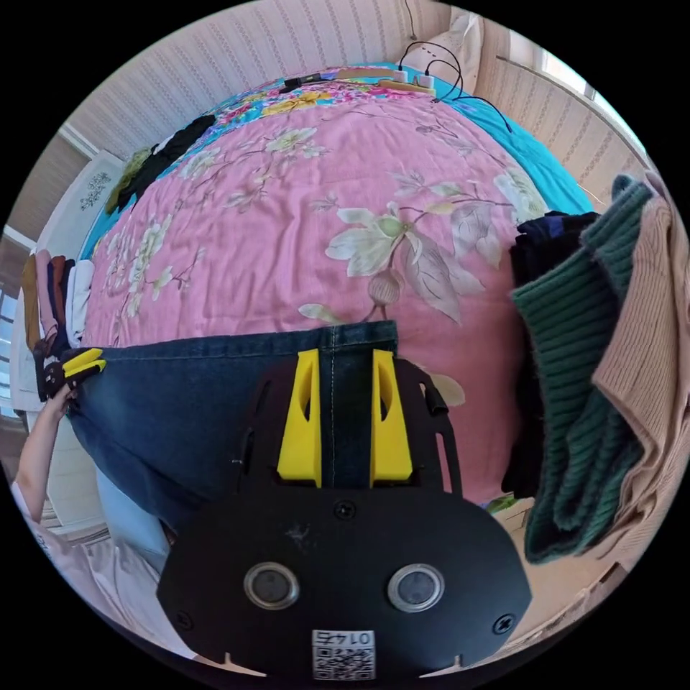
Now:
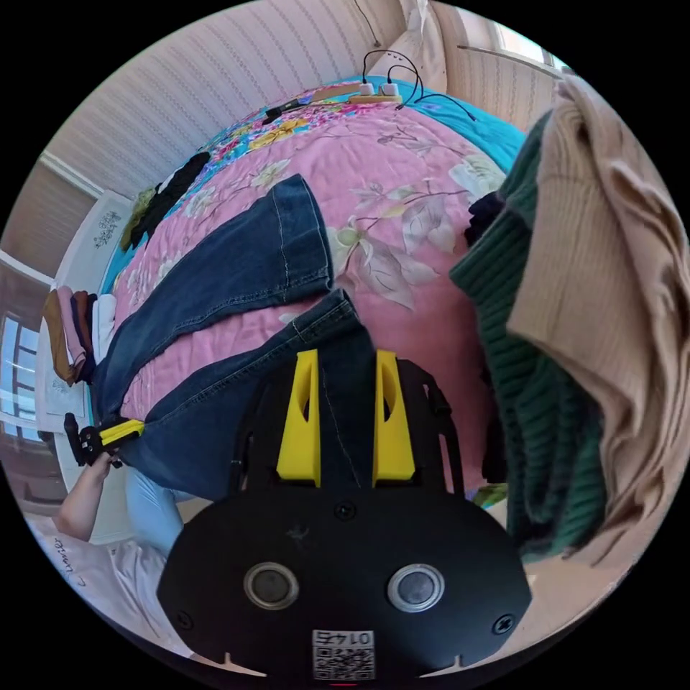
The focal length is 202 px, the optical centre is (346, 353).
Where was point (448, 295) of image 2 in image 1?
[493, 311]
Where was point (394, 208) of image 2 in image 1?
[441, 204]
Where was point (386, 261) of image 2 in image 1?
[434, 263]
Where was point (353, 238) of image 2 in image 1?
[397, 229]
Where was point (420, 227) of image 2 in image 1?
[468, 232]
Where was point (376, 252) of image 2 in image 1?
[424, 250]
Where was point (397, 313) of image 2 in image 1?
[443, 324]
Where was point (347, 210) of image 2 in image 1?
[385, 194]
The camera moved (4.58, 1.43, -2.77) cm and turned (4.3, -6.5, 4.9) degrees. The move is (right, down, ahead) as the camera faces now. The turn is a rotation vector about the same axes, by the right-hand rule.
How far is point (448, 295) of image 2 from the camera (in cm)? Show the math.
Same point in image 1: (493, 311)
Lens distortion: too large to triangulate
Depth: about 15.3 cm
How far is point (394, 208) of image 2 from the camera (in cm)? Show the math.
Same point in image 1: (441, 204)
Lens distortion: too large to triangulate
Depth: about 18.2 cm
